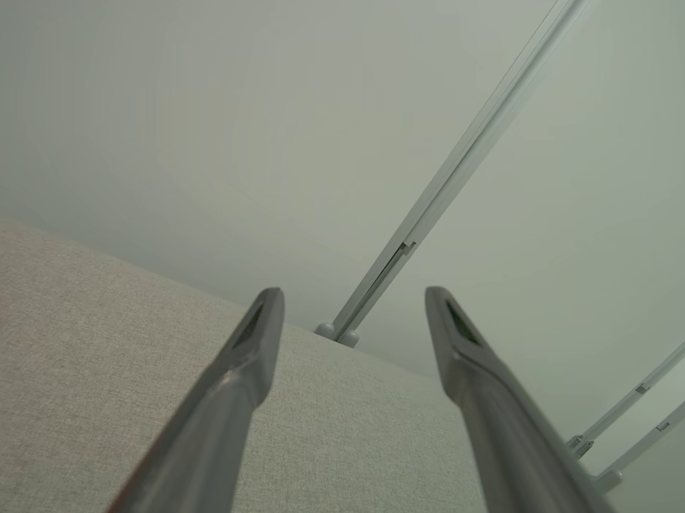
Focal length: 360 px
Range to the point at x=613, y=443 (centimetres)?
109.0 cm
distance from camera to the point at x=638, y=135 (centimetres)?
74.4 cm
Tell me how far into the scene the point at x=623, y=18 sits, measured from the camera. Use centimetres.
64.2 cm
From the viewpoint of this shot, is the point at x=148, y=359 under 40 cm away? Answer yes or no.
yes
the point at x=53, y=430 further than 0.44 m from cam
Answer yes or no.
no
